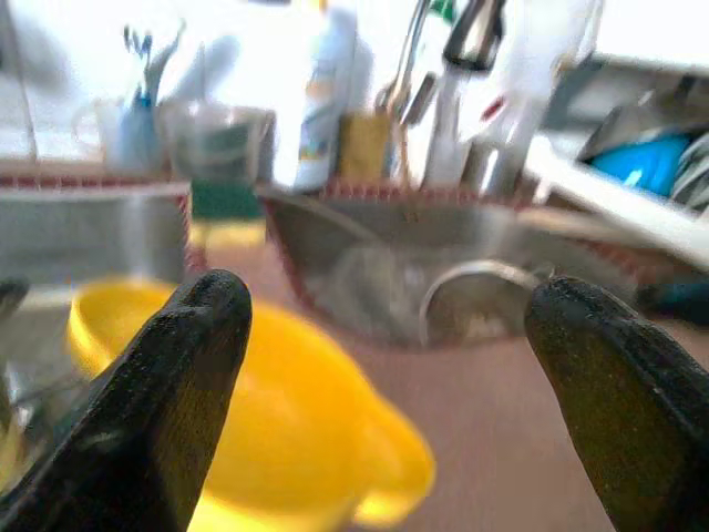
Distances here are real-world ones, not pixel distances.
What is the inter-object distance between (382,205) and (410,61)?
0.193 m

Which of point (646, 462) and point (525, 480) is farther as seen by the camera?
point (525, 480)

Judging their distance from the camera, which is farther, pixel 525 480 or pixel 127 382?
pixel 525 480

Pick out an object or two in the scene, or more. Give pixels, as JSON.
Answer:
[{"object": "bowl", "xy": [277, 444]}]

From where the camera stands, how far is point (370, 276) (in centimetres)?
57.5

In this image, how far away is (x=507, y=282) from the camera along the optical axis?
0.586m

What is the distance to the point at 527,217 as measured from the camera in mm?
602

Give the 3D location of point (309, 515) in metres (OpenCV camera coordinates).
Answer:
(-0.015, 0.077, 0.136)

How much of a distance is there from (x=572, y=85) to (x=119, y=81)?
615 millimetres

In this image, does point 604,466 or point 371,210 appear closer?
point 604,466

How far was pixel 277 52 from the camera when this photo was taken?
49.7 centimetres

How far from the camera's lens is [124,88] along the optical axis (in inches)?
20.57

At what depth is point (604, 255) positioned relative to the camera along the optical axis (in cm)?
55.6

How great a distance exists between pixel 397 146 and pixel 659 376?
600 millimetres

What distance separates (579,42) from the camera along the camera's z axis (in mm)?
704

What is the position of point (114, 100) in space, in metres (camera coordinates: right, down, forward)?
(-0.269, -0.181, 0.495)

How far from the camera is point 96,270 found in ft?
1.723

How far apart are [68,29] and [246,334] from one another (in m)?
0.546
